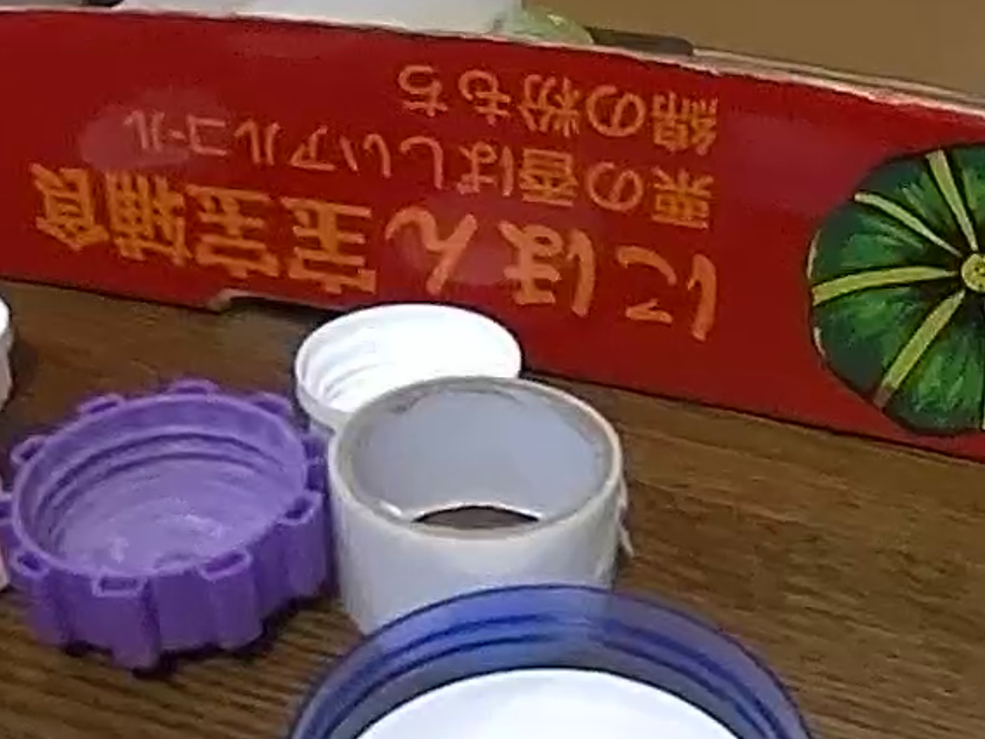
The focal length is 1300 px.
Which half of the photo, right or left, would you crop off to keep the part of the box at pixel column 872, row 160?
Left

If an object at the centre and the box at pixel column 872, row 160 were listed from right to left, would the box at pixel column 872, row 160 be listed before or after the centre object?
Before

